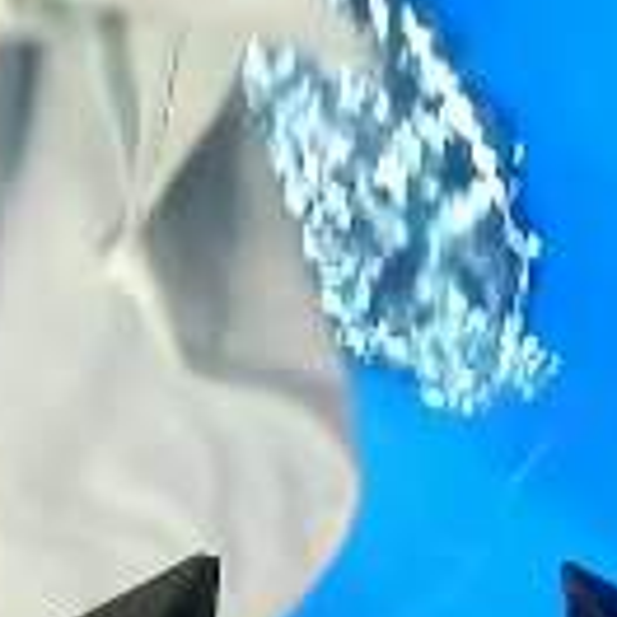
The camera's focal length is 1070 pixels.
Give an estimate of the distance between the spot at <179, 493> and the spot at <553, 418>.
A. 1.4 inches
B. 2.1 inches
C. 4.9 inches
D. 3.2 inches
C. 4.9 inches
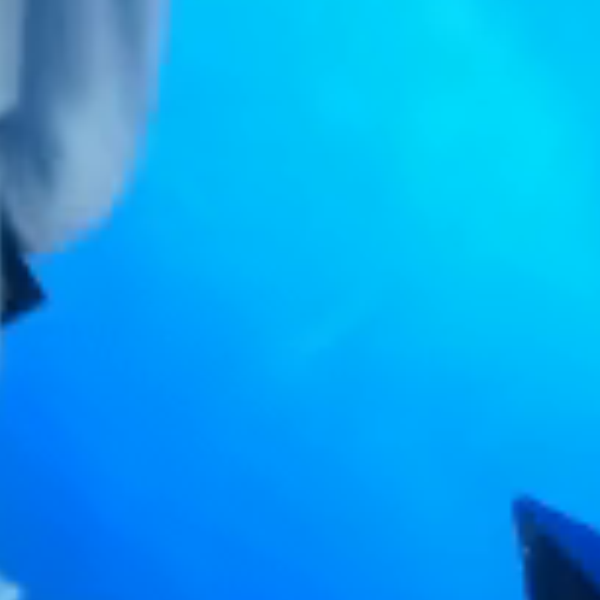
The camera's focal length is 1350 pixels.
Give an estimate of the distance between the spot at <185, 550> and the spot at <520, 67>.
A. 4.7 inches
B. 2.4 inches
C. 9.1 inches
A. 4.7 inches
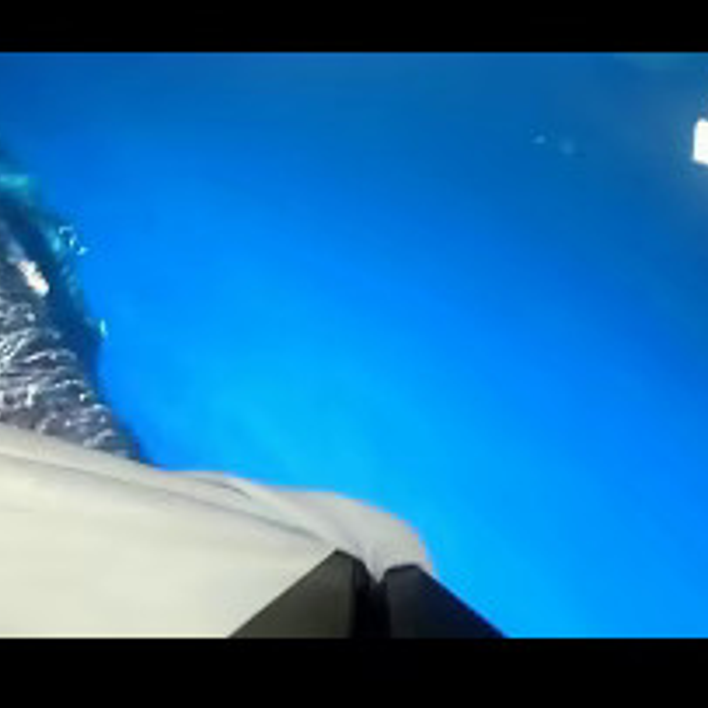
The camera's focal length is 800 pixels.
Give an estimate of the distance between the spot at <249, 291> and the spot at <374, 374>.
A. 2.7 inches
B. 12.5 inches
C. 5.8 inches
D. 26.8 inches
A. 2.7 inches
